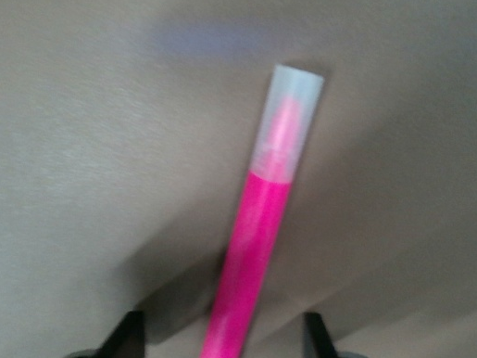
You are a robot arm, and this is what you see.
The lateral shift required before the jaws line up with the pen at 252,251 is 11 mm to the right.
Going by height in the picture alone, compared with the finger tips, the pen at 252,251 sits higher.
